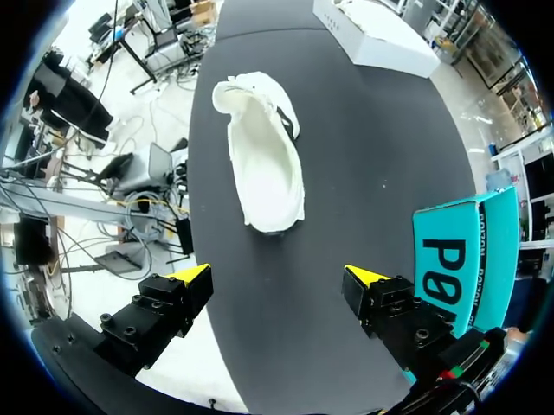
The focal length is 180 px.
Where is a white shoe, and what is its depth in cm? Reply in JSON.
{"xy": [251, 95], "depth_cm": 16.7}
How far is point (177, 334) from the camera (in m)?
0.057
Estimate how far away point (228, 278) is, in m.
0.284
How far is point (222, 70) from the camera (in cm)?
34.5
